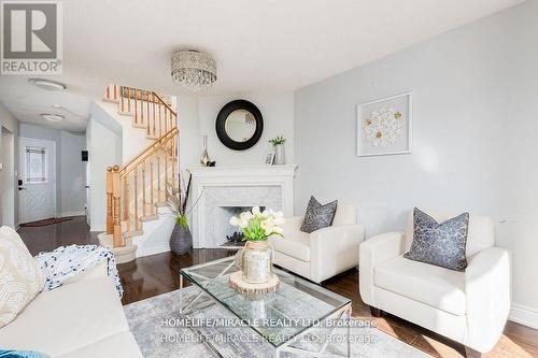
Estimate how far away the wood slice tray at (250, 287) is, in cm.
163.3
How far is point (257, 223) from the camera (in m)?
1.648
